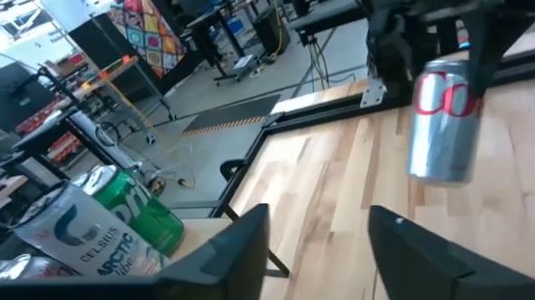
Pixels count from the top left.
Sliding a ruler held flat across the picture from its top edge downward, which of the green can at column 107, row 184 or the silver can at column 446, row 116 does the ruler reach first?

The silver can

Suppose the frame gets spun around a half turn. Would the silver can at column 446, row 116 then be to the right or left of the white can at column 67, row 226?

Left

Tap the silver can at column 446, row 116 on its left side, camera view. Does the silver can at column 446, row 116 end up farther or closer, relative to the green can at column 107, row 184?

Farther

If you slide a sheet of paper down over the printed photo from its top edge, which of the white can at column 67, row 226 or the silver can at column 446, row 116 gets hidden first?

The silver can

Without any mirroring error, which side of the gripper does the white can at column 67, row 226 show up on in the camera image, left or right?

Left

